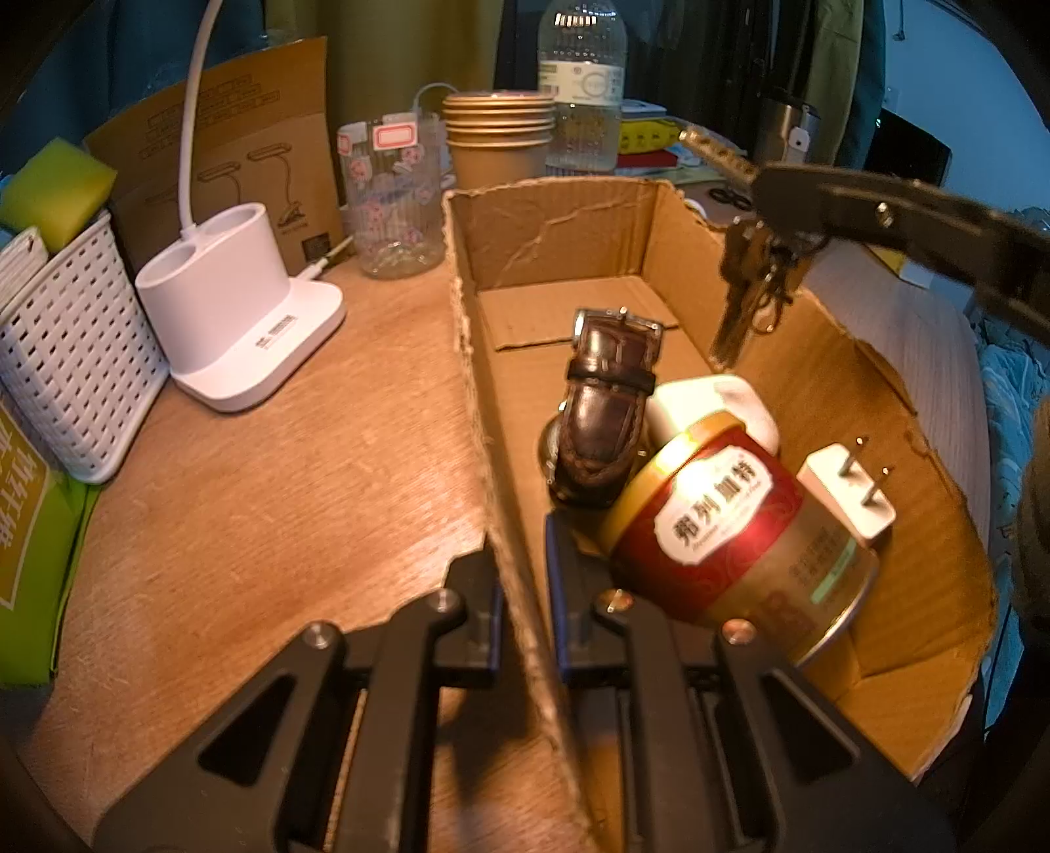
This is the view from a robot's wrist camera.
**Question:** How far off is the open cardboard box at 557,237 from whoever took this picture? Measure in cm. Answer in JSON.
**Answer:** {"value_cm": 20.8}

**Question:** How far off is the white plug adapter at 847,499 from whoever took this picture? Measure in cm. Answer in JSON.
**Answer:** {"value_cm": 9.0}

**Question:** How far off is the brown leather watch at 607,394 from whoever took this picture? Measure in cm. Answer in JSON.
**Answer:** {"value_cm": 9.3}

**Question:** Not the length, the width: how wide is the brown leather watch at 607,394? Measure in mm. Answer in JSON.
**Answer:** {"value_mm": 20}

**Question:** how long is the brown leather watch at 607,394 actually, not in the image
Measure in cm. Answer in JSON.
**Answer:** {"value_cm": 5.3}

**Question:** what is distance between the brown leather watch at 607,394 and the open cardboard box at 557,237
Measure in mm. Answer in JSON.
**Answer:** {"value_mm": 151}

